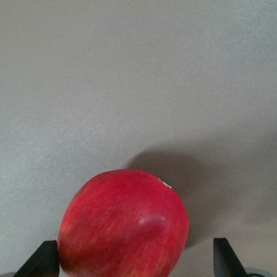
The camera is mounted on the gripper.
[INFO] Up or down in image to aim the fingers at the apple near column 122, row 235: up
